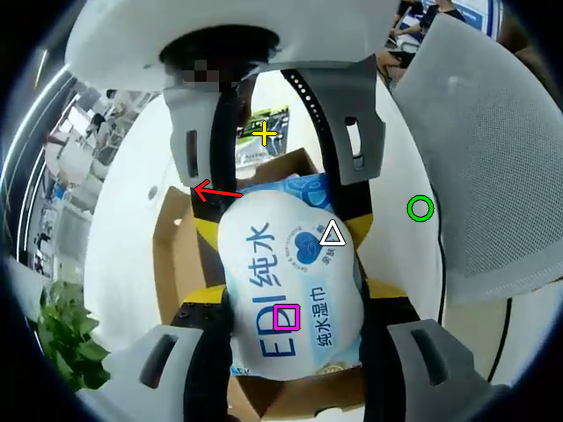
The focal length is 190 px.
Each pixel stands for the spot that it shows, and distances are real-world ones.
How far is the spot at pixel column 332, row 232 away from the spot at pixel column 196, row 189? About 7.9 cm apart.
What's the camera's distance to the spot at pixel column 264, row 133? 35.6 cm from the camera.
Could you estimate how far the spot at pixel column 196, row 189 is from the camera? Roughly 9.7 cm.
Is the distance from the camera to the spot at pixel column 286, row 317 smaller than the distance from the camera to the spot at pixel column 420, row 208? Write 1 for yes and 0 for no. 1
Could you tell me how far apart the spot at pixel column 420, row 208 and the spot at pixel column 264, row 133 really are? 31.5 cm or so.
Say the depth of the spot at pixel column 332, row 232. Looks like 9.6 cm.
